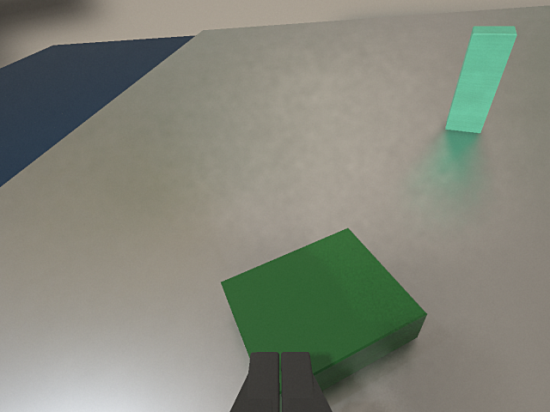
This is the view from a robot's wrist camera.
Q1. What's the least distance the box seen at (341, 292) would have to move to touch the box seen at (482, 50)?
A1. approximately 0.198 meters

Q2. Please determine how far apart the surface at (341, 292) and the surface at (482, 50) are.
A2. approximately 0.250 meters

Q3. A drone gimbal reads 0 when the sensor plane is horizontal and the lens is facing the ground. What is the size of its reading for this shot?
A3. approximately 48 deg

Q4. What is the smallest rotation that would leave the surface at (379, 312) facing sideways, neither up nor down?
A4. approximately 90 deg

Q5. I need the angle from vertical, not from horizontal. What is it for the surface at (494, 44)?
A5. approximately 0 deg

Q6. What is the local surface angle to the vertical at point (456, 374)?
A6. approximately 90 deg

